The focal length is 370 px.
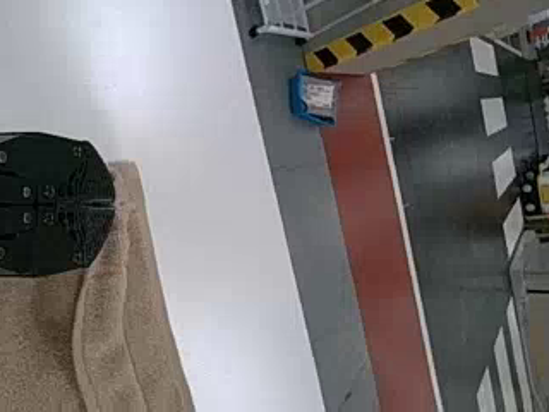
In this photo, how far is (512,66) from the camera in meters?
8.637

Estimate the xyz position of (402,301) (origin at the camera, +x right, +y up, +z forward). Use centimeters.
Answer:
(89.6, -67.4, 272.4)

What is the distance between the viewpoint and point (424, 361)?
2924 mm

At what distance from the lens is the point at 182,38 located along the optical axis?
1.157 ft

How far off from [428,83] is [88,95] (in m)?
4.033

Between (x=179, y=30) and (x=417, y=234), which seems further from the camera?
(x=417, y=234)

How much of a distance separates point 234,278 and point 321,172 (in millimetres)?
1748

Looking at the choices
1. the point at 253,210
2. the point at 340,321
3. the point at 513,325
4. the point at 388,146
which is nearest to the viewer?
the point at 253,210

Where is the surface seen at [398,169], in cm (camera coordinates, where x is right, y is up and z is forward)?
(94.5, 28.4, 295.2)

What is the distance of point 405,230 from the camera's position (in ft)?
9.597

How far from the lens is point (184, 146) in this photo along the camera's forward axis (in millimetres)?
341

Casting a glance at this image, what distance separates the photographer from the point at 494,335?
15.144 ft

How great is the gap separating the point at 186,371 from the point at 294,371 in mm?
149

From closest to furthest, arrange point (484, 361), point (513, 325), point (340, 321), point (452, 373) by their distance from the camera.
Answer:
point (340, 321), point (452, 373), point (484, 361), point (513, 325)

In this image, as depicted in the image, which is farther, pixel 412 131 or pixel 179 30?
pixel 412 131

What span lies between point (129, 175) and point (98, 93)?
70 mm

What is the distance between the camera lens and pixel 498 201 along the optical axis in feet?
18.916

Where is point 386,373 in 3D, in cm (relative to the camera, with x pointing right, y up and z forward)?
(70.4, -106.0, 242.2)

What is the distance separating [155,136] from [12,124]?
0.111 m

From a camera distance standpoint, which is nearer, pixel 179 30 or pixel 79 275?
pixel 79 275

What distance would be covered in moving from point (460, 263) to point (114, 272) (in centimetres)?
418.3

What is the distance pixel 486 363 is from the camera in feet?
13.817

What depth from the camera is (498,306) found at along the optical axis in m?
4.959
